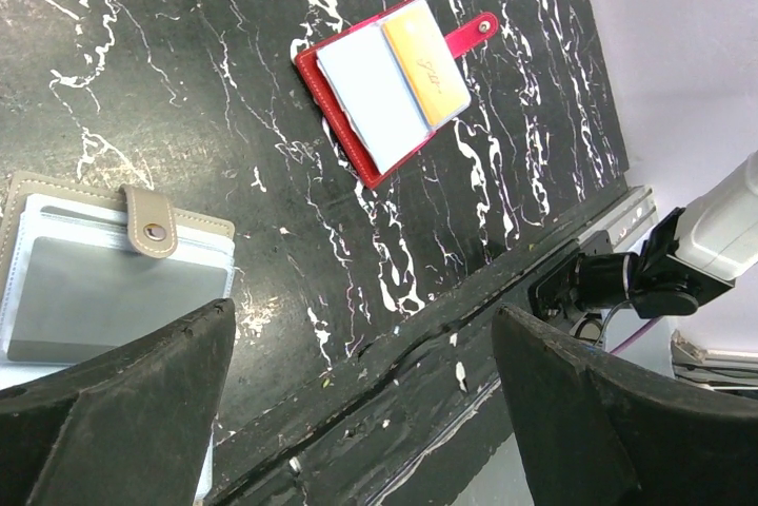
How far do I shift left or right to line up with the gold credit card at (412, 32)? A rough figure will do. Right by 4 cm
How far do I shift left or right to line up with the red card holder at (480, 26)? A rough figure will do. Right by 10 cm
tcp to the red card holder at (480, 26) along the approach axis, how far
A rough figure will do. 34 cm
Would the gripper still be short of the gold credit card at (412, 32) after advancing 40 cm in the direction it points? No
